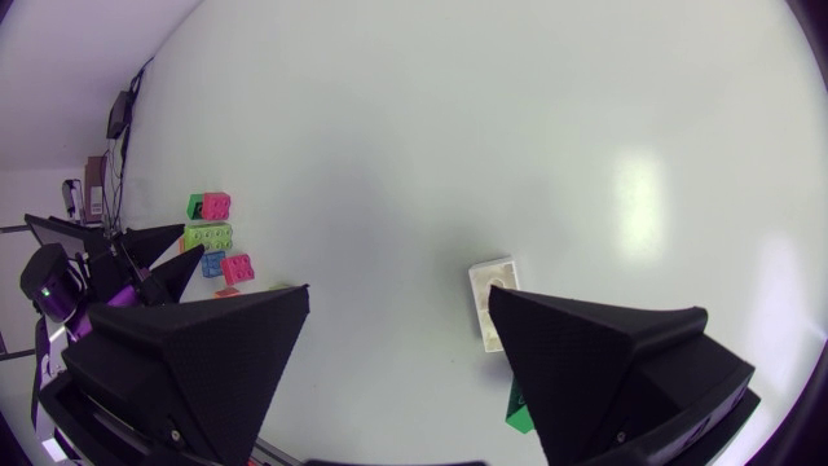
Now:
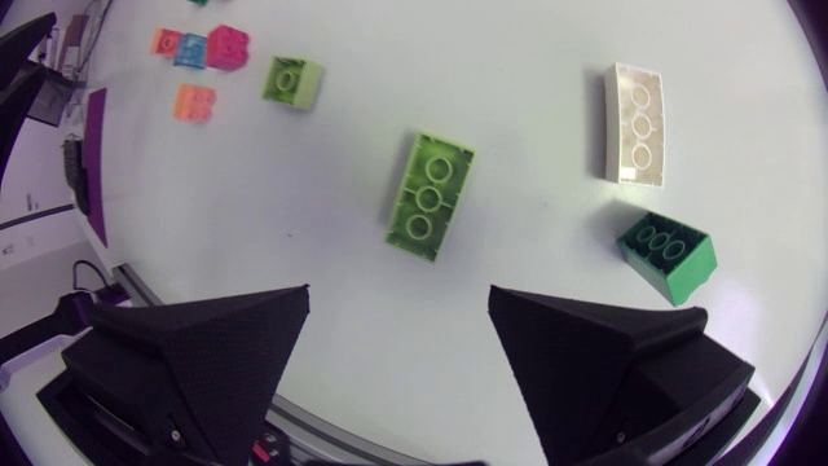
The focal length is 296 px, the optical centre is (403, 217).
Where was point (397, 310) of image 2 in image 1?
[387, 423]
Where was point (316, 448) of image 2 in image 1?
out of view
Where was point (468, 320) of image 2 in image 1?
[430, 427]
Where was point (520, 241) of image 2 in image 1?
[444, 383]
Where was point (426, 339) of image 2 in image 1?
[410, 438]
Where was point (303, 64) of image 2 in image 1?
hidden
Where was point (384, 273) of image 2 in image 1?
[373, 405]
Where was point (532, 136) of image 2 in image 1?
[431, 323]
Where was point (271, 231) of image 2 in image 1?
[303, 382]
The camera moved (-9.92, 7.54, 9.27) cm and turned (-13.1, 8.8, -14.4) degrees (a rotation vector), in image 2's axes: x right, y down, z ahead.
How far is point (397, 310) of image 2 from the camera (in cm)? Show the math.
Match in image 1: (387, 423)
Lens distortion: too large to triangulate
Depth by eye: about 19.3 cm
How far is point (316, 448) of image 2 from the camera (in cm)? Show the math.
Match in image 1: out of view, so can't triangulate
Depth by eye: about 21.7 cm
